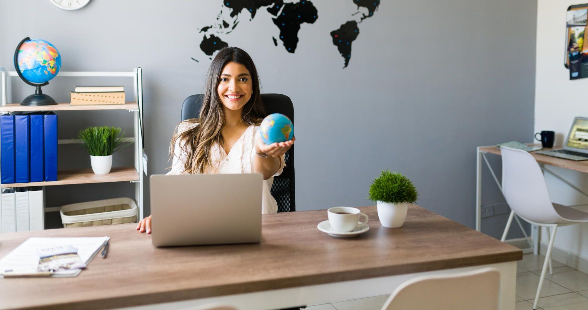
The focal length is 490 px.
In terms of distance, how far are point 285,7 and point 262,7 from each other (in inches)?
5.5

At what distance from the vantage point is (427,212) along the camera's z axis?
1682 mm

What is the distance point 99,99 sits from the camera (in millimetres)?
2463

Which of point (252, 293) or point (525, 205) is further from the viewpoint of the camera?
point (525, 205)

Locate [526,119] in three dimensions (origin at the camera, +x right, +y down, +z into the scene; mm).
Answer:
(1719, -260, 3621)

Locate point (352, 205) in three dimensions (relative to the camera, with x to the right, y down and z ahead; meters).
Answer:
(0.39, 0.34, 3.29)

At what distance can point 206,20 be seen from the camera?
9.31 feet

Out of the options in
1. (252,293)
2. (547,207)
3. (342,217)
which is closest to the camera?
(252,293)

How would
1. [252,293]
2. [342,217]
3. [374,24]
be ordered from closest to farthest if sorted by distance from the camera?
[252,293] → [342,217] → [374,24]

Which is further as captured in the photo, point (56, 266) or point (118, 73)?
point (118, 73)

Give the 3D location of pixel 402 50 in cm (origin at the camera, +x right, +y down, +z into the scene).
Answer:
(72, -69, 327)

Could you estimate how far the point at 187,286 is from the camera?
3.45 feet

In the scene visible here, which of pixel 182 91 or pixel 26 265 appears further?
pixel 182 91

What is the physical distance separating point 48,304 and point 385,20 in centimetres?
275

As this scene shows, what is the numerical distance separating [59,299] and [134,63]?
6.45ft

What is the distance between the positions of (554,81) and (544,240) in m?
1.12

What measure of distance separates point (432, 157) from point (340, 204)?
29.4 inches

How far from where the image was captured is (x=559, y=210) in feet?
9.16

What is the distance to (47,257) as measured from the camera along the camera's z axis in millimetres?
1209

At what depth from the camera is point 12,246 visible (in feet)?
4.33

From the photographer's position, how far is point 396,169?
3.35m

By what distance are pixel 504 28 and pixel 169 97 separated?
238 cm

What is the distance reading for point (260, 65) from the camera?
9.76 feet
